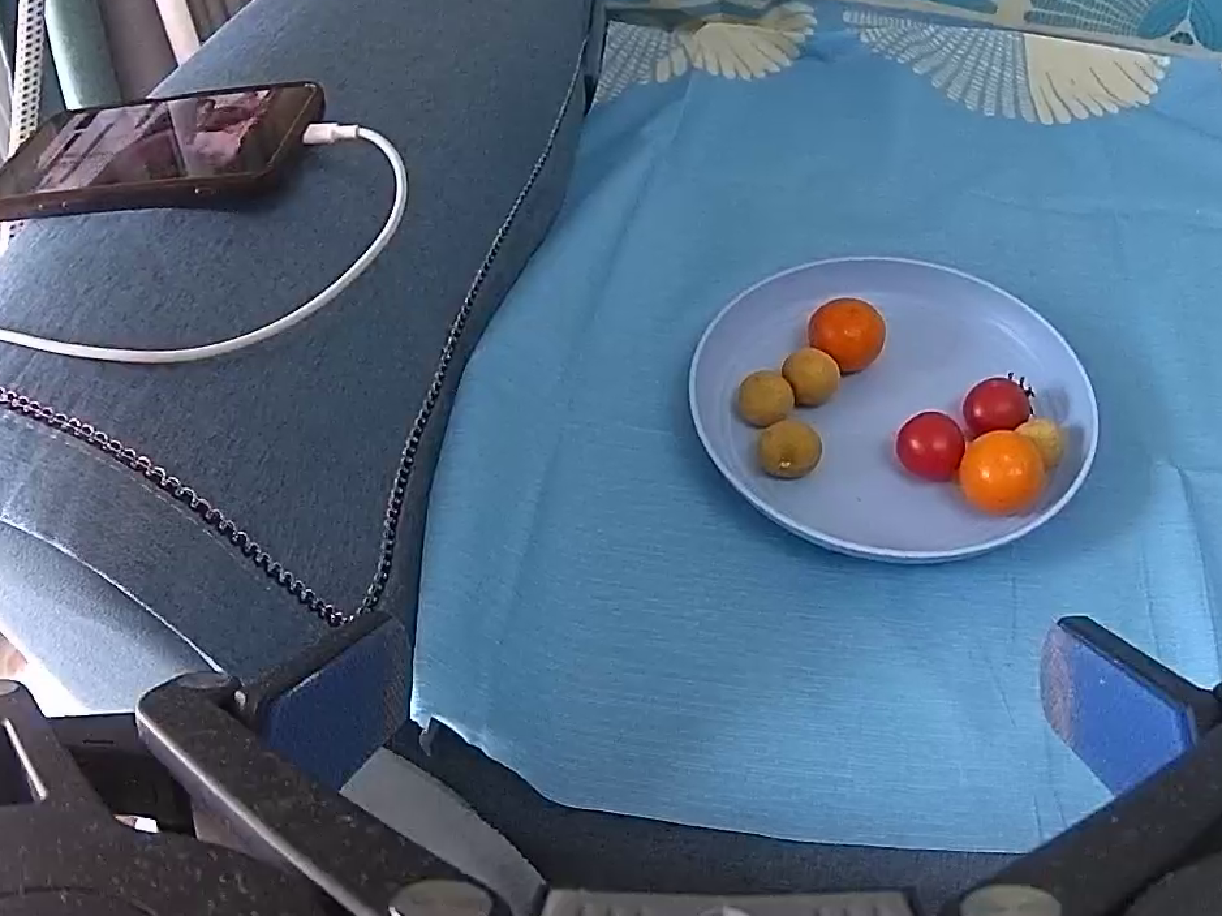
**Which horizontal direction in the frame leads the small yellow fruit seen at (813, 374) to the phone seen at (220, 145)?**
left

**To head to the phone seen at (220, 145), should the pale blue plate seen at (958, 327) move down or up in the image?**
up

**Hey, can you tell me whether the pale blue plate seen at (958, 327) is closer to the camera or farther from it than the phone seen at (220, 145)?**
farther

**Determine if the phone seen at (220, 145) sits right or left of the pale blue plate seen at (958, 327) in the picture.**
left

**Is the pale blue plate seen at (958, 327) thinner than 10 centimeters in width?**
no

**Taking the phone seen at (220, 145) as the starting point, is the small yellow fruit seen at (813, 374) up or down in the frame?**
down

